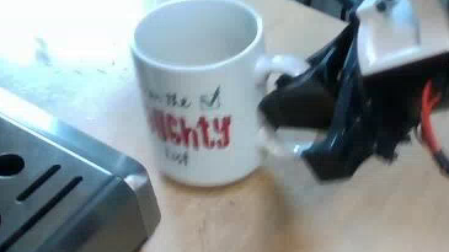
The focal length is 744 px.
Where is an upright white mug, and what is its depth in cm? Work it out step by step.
Location: (198, 97)
Opposite edges: (143, 104), (303, 70)
Size in pixels = √((303 − 143)² + (104 − 70)²) = 164 px
Actual size ≈ 10.0 cm
Depth = focal length × actual size / size in pixels = 744 × 10.0 / 164 = 45.4 cm
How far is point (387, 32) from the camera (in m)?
0.366
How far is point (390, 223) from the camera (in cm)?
49.7
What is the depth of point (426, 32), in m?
0.345
